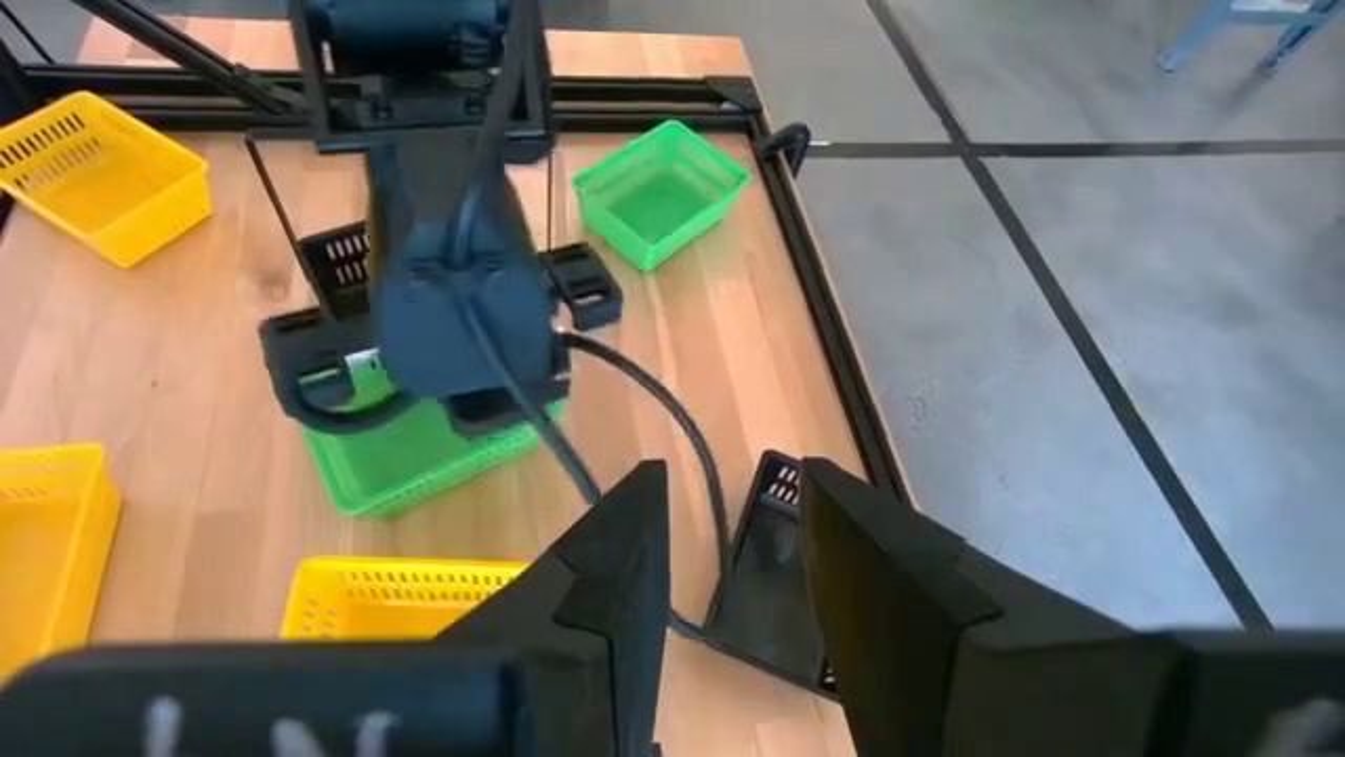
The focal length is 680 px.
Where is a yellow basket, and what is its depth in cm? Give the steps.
Position in the image: (106, 177)
Endpoints: (67, 229), (137, 120)
Size in the image = √((137 − 67)² + (229 − 120)²) = 130 px
True size ≈ 11.6 cm
Depth = focal length × true size / size in the image = 680 × 11.6 / 130 = 60.7 cm
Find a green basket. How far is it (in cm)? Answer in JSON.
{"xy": [660, 190], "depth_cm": 74.2}
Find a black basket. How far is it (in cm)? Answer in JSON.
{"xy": [763, 621], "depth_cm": 51.4}
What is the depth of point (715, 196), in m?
0.731
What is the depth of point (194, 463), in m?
0.514
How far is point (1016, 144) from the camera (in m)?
2.426
